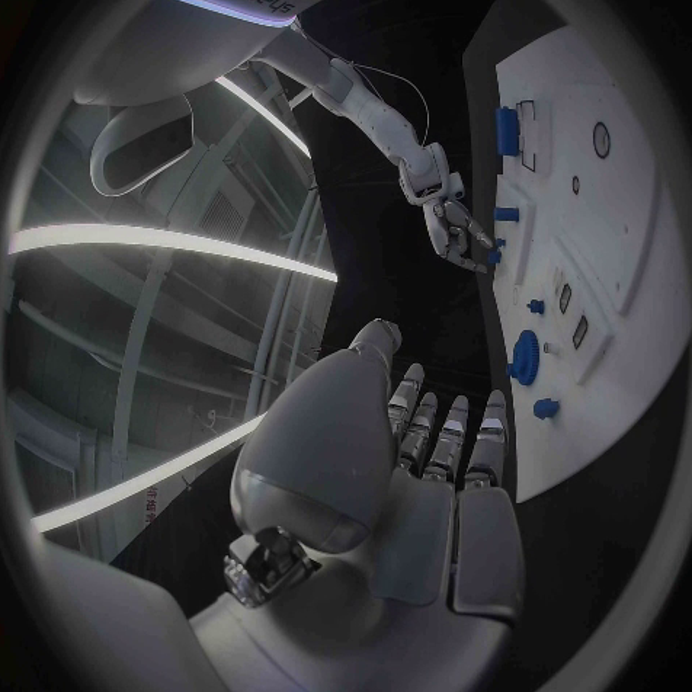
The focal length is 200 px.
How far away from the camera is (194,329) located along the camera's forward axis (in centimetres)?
165.9

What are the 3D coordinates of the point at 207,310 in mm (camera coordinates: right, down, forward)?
(-1512, -309, 1861)

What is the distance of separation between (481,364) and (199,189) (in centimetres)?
290.1

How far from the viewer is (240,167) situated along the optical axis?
6.545 ft

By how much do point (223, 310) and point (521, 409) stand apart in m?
2.468

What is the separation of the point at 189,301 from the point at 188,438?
1.253m

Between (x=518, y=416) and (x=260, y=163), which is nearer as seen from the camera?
(x=518, y=416)

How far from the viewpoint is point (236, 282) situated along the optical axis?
83.47 inches

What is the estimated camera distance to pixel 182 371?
5.524 feet

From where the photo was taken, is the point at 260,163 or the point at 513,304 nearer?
the point at 513,304

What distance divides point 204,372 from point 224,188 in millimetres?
1786

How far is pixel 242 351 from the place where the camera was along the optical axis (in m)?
2.080

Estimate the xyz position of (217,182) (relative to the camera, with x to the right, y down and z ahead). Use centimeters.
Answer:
(-156.4, -157.9, 181.4)

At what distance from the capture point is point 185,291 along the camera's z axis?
5.421 feet

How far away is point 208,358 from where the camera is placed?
1899mm

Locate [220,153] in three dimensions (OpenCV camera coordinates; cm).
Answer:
(-158.4, -192.2, 175.7)

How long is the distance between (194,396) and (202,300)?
2.830ft

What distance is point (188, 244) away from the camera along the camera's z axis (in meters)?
1.137

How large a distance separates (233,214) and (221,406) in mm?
1878

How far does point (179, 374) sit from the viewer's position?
5.448 feet
